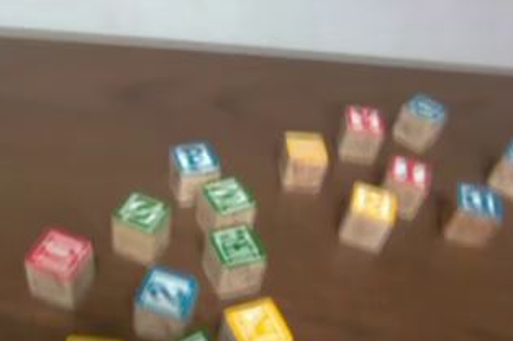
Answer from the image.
**Question:** Not the length, the width: how wide is the blue-topped block near <169, 289> (m)?
**Answer:** 0.033 m

